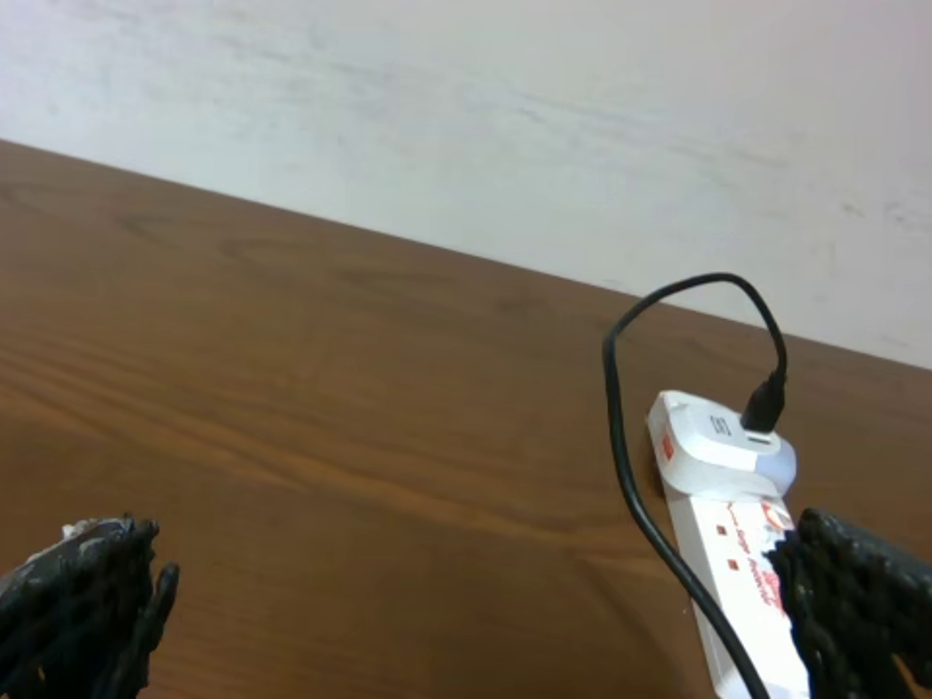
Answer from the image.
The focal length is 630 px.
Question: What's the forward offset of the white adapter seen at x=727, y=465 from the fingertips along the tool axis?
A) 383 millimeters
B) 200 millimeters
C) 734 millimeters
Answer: B

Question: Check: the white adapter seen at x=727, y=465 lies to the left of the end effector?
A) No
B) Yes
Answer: A

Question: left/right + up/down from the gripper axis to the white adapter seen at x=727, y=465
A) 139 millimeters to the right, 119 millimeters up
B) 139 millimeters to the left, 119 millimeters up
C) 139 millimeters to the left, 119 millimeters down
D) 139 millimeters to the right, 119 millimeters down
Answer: D

